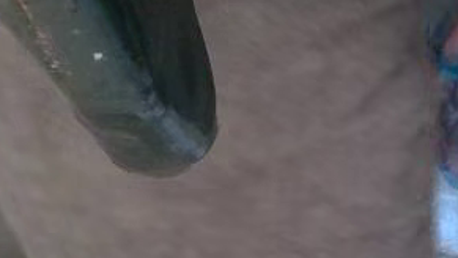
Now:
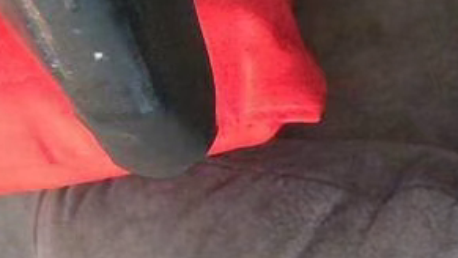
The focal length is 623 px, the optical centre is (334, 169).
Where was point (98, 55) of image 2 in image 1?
on the gripper
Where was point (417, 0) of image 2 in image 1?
out of view
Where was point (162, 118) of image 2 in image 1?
on the gripper
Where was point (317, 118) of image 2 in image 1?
out of view
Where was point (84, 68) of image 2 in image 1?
on the gripper
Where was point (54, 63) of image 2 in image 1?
on the gripper
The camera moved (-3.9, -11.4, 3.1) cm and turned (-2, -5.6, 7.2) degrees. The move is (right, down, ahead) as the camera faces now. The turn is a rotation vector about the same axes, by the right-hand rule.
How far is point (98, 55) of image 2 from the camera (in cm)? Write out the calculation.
Match in image 1: it moves with the camera, so can't triangulate
Depth ~ 6.2 cm
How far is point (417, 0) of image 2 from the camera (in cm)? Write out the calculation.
Match in image 1: out of view, so can't triangulate
Depth ~ 40.4 cm
